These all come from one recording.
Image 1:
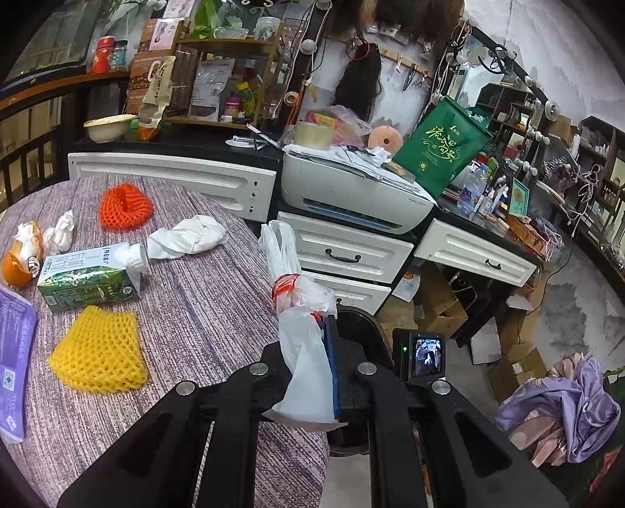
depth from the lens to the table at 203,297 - 23.2 centimeters
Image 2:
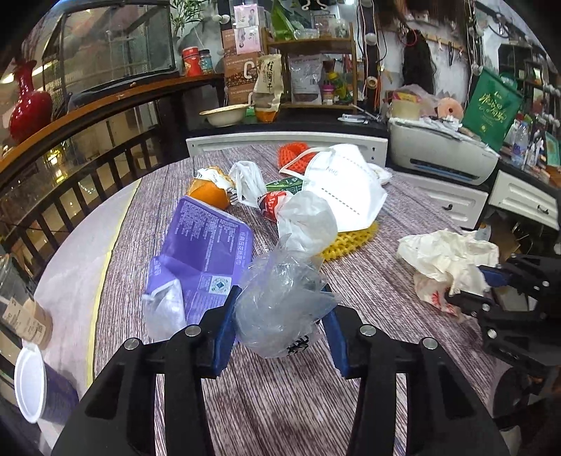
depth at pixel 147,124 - 114.9 centimeters
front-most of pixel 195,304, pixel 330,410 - pixel 330,410
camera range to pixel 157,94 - 68.9 centimeters
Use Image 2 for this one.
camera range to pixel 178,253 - 19.6 centimeters
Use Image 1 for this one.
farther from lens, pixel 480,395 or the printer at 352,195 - pixel 480,395
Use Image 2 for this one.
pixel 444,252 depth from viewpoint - 17.4 centimeters
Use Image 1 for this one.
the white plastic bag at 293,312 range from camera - 10.3 centimeters
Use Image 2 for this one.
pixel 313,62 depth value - 64.8 centimeters
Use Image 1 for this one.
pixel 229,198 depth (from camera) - 59.1 centimeters
